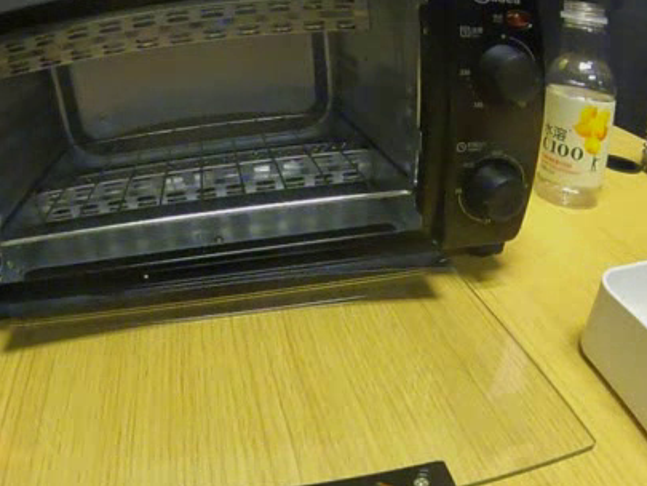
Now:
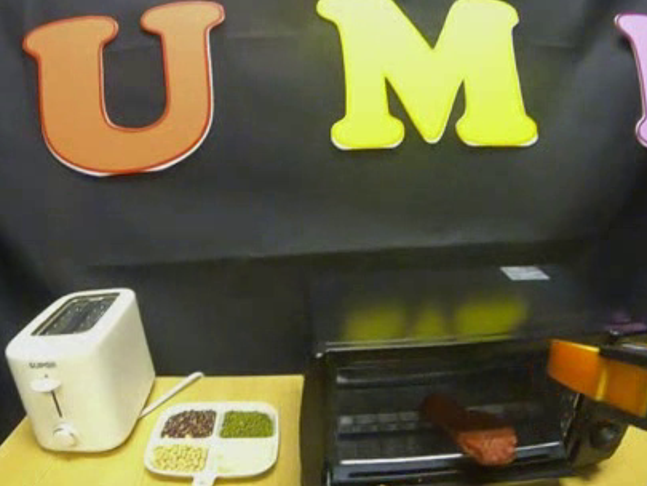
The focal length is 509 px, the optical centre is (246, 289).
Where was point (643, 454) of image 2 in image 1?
[571, 245]
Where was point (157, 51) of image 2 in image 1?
out of view
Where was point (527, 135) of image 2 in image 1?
out of view
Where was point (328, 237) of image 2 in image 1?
hidden
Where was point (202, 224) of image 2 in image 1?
out of view
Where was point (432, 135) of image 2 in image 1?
out of view
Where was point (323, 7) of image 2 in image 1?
out of view
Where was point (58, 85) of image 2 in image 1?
out of view
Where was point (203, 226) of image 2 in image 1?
out of view
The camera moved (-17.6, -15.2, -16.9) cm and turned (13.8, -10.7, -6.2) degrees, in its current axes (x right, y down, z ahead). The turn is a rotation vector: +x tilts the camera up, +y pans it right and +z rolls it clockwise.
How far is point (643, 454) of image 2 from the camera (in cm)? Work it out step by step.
Match in image 1: (571, 245)
Lens distortion: too large to triangulate
Depth ≈ 41.9 cm
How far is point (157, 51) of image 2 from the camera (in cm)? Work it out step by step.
Match in image 1: out of view, so can't triangulate
Depth ≈ 67.4 cm
